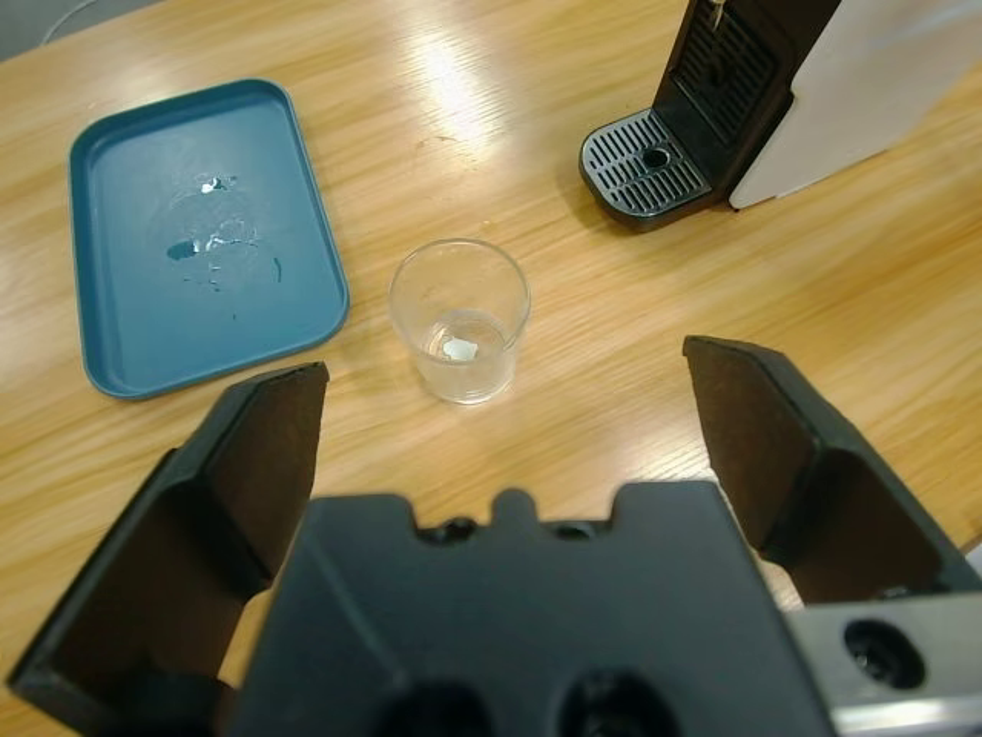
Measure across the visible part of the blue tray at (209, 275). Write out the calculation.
True size ≈ 17.1 cm
Edge pixels: (77, 271), (320, 199)
Size in the image = √((320 - 77)² + (271 - 199)²) = 253 px
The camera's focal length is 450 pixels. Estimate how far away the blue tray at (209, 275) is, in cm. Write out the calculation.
Depth = focal length · true size / size in the image = 450 · 17.1 / 253 = 30.4 cm
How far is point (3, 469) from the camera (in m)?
0.277
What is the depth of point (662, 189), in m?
0.323
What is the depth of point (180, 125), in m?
0.351
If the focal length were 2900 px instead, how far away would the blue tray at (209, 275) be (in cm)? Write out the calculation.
Depth = focal length · true size / size in the image = 2900 · 17.1 / 253 = 196.0 cm
